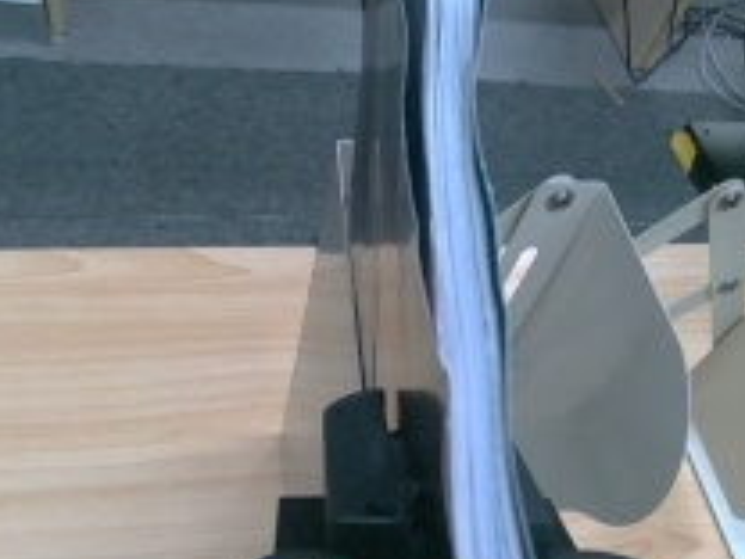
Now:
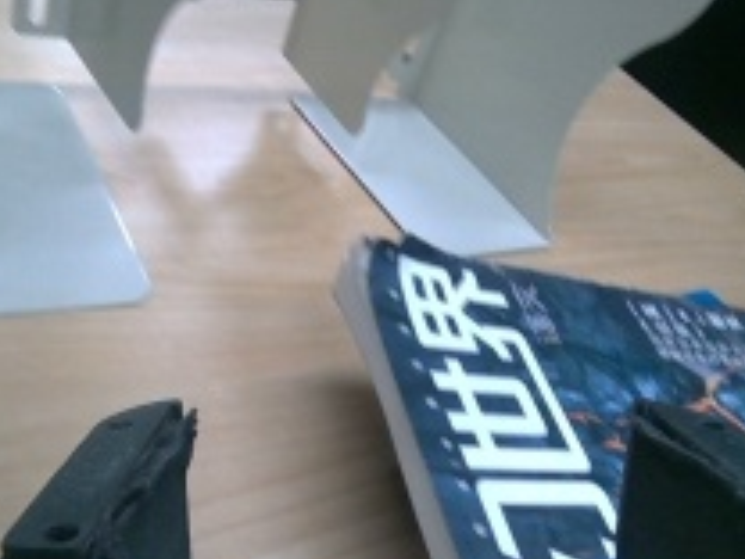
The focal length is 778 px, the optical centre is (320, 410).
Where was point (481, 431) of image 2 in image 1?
out of view
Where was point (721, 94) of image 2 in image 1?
out of view
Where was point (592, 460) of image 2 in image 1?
out of view
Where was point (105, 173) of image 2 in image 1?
hidden
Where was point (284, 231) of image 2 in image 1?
out of view
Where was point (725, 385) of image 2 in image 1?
out of view
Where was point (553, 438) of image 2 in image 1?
out of view
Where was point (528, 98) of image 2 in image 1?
out of view
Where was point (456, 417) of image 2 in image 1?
out of view
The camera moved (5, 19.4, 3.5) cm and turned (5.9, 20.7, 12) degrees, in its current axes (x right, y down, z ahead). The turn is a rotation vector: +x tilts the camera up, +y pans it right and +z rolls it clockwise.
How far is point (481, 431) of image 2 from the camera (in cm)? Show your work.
Match in image 1: out of view, so can't triangulate
Depth by eye: about 21.0 cm
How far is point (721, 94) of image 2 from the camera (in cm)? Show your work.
Match in image 1: out of view, so can't triangulate
Depth by eye: about 121.0 cm
